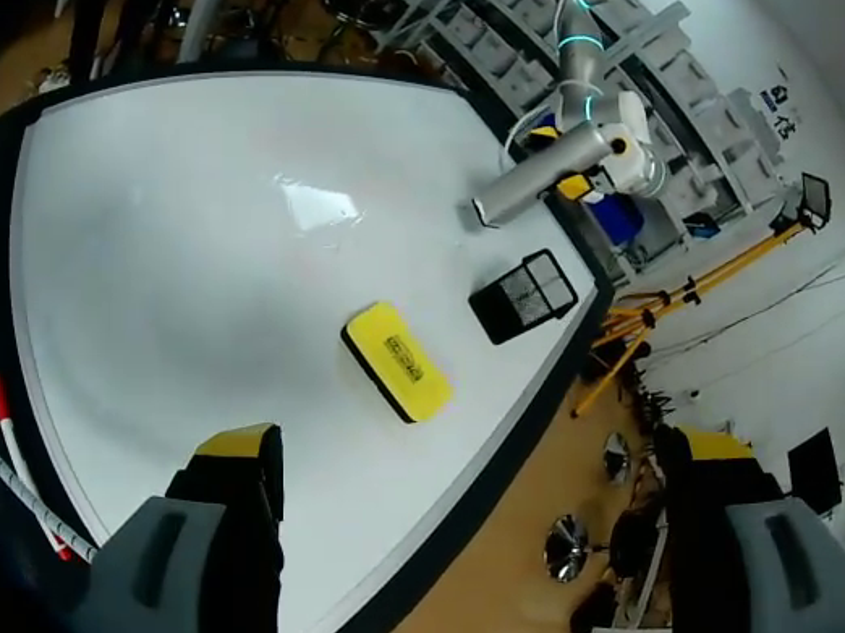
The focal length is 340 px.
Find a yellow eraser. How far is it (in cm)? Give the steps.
Pixel: (377, 337)
Opposite edges: (361, 314), (435, 415)
Apparent size = √((435 - 361)² + (415 - 314)²) = 125 px
Real size ≈ 11.2 cm
Depth = focal length × real size / apparent size = 340 × 11.2 / 125 = 30.5 cm
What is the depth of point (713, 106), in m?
1.34
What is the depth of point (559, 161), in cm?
36.6
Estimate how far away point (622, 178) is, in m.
0.42
